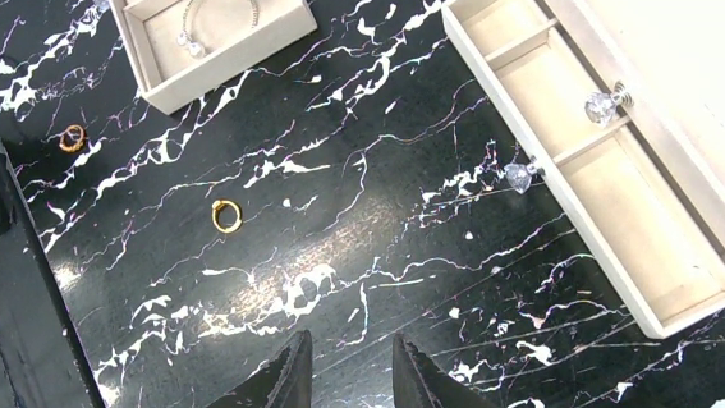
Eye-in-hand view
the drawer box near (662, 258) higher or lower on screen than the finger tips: higher
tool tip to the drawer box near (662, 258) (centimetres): 22
